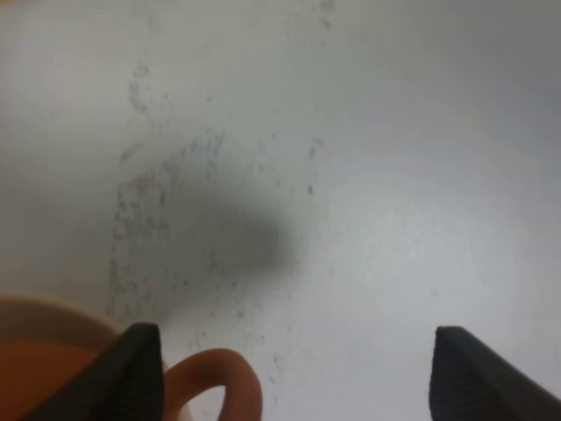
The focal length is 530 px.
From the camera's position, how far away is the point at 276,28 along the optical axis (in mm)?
157

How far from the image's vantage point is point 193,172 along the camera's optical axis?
163mm

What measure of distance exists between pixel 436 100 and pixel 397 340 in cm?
7.9

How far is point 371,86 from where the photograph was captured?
162 millimetres

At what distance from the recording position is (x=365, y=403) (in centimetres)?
18.0

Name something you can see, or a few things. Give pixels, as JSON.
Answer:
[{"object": "orange mug", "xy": [49, 310]}]

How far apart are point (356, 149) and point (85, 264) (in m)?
0.091

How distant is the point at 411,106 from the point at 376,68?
0.63 inches

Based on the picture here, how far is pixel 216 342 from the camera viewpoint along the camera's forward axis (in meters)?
0.174

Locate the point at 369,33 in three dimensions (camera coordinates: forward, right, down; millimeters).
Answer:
(159, 27, -51)

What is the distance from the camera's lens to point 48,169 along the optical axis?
0.161 metres

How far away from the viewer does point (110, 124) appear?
159 mm

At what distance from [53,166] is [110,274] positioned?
37 mm

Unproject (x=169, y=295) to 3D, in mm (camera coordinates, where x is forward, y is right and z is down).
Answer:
(170, -34, 28)

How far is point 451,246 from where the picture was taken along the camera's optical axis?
0.570ft
